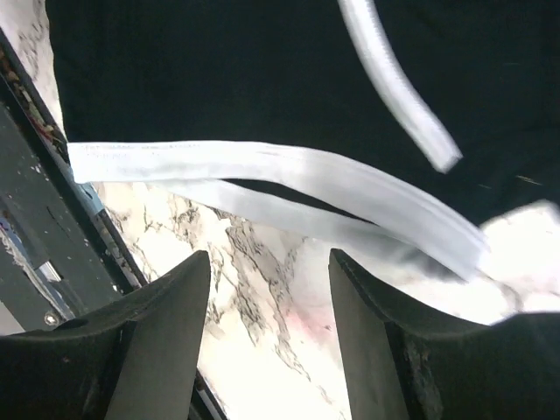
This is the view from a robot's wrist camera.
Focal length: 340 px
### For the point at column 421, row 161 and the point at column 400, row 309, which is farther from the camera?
The point at column 421, row 161.

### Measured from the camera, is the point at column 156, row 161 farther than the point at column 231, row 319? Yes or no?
No.

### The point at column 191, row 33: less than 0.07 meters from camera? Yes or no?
No.

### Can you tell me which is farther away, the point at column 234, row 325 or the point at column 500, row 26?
The point at column 234, row 325.

